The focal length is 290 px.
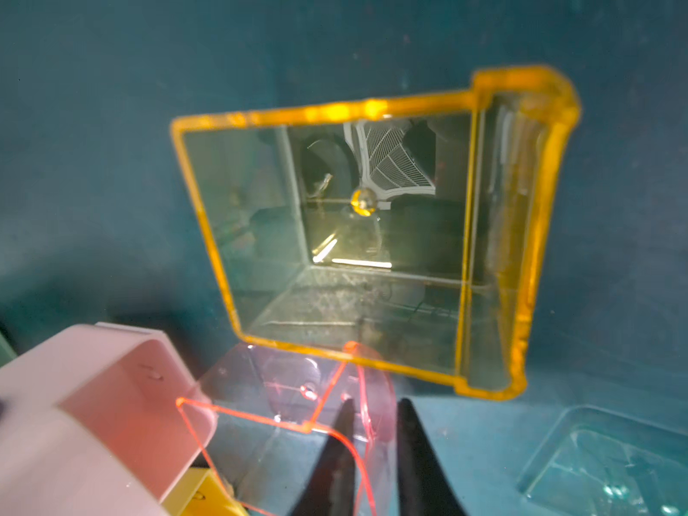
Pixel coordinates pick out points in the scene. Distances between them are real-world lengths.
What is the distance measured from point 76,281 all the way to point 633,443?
214 mm

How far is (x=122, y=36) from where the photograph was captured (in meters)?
0.08

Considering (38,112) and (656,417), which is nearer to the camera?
(656,417)

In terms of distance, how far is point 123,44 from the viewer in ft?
0.27

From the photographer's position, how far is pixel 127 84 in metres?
0.09

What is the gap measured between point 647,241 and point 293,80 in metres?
0.09

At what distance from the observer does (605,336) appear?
6.9cm

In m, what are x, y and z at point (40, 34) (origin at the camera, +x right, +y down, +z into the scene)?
(-0.086, -0.059, 0.090)

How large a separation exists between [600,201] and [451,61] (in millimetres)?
43

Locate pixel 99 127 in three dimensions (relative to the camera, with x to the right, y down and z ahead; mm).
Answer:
(-76, -38, 97)

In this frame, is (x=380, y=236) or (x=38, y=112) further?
(x=38, y=112)

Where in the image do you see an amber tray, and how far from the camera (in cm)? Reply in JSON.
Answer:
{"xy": [395, 224], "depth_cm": 7.6}

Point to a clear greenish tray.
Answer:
[642,465]

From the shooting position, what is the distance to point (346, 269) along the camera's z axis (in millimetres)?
87

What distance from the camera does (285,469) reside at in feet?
0.49

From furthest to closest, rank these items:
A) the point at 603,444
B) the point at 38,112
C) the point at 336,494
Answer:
the point at 38,112 > the point at 603,444 > the point at 336,494

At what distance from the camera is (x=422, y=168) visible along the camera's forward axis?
0.07 m

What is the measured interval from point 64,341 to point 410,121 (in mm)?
142

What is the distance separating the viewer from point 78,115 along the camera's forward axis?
98mm
